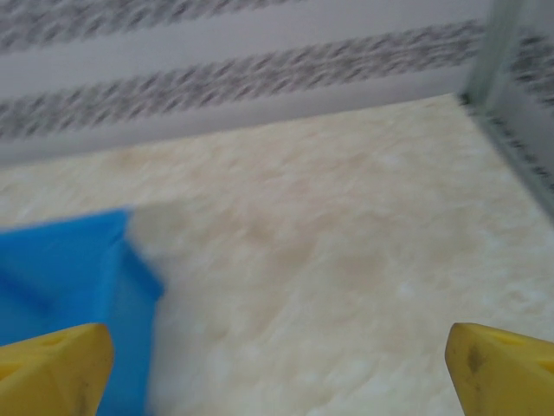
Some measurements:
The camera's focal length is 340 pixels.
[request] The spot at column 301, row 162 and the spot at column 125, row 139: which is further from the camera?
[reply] The spot at column 125, row 139.
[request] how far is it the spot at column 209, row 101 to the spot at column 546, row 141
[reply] 19.4 inches.
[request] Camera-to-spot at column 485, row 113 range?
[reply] 22.4 inches.
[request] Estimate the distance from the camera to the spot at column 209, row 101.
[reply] 21.8 inches.
